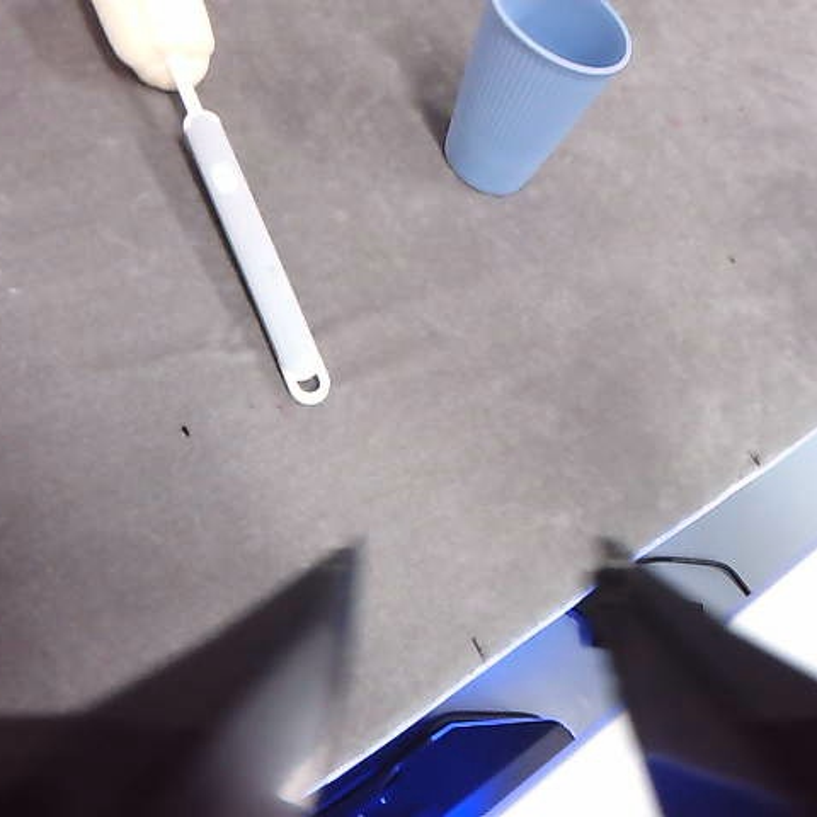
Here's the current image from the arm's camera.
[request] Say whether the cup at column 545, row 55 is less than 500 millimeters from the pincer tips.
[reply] yes
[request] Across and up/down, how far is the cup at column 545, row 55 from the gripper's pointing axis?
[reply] right: 34 millimeters / up: 102 millimeters
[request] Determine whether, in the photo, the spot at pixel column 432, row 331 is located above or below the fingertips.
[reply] above
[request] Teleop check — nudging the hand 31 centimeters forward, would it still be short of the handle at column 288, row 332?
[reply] no
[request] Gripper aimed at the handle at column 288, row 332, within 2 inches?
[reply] no
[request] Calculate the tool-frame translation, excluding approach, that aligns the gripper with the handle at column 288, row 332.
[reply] left: 89 millimeters / down: 22 millimeters
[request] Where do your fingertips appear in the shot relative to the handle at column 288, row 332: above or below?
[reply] below
